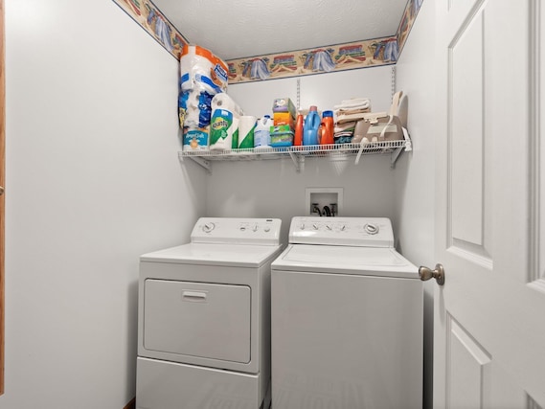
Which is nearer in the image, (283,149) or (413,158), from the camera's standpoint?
(413,158)

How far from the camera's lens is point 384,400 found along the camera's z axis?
113 centimetres

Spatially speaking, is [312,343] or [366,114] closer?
[312,343]

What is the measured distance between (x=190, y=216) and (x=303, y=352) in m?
1.34

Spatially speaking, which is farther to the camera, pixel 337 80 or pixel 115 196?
pixel 337 80

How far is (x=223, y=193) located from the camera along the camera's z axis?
2.31 m

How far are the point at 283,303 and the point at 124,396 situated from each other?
1087 millimetres

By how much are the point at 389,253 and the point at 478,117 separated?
42.9 inches

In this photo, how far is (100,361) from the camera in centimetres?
128

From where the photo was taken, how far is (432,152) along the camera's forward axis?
3.81ft

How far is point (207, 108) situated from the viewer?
189 centimetres

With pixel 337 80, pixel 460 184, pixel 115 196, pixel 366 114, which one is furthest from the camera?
pixel 337 80

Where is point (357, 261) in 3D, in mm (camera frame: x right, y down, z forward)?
(443, 298, 1297)

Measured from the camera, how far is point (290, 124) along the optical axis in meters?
1.79

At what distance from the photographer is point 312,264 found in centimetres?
124

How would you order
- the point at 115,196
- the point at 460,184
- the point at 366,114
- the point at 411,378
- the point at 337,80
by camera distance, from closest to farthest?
the point at 460,184
the point at 411,378
the point at 115,196
the point at 366,114
the point at 337,80

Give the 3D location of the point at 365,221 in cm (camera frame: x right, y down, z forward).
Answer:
(67, 12, 179)

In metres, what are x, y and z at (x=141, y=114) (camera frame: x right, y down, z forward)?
(-0.81, -0.56, 1.55)

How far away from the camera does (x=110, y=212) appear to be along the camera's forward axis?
1.33 m

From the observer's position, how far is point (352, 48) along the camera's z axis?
2.02m

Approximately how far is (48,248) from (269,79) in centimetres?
194

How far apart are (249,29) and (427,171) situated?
160 centimetres

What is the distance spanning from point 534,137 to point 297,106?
1853 mm
